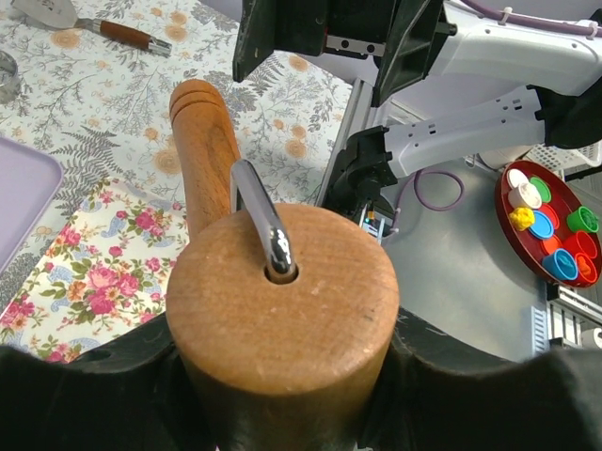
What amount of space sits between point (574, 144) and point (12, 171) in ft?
2.307

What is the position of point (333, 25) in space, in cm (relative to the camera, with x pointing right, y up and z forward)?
(2.5, 15.2, 30.8)

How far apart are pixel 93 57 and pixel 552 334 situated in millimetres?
941

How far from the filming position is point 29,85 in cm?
57.8

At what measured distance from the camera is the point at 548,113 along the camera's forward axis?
0.475 metres

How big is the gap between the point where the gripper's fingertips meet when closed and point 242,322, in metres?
0.087

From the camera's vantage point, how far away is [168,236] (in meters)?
0.555

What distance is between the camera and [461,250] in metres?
0.760

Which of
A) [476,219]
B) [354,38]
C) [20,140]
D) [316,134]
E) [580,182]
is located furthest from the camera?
[580,182]

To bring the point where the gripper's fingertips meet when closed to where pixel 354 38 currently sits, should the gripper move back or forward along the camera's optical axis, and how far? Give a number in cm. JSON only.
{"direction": "forward", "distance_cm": 15.9}

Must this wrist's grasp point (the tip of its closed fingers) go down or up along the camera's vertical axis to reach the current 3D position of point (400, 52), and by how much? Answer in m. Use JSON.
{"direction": "up", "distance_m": 0.127}

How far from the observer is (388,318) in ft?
0.217

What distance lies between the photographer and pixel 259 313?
63mm

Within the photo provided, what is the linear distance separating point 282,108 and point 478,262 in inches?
18.42

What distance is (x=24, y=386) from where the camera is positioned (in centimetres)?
3.1

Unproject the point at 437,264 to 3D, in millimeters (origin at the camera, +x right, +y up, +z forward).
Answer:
(244, -70, 722)

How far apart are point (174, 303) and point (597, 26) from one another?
53.1cm

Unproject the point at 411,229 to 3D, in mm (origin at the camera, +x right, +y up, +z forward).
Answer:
(200, -8, 734)

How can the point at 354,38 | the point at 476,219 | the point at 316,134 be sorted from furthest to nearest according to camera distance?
the point at 476,219, the point at 316,134, the point at 354,38

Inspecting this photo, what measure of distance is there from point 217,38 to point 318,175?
32.8 centimetres

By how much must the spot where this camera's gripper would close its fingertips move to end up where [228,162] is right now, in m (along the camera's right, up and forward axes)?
(-0.025, 0.045, 0.008)

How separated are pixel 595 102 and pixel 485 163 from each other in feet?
1.571

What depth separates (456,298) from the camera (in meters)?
0.705

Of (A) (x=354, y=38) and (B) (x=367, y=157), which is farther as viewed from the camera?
(B) (x=367, y=157)

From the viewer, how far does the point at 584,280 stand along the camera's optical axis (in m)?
0.802

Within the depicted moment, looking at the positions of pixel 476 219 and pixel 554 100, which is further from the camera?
pixel 476 219

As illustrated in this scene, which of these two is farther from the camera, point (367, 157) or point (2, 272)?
point (367, 157)
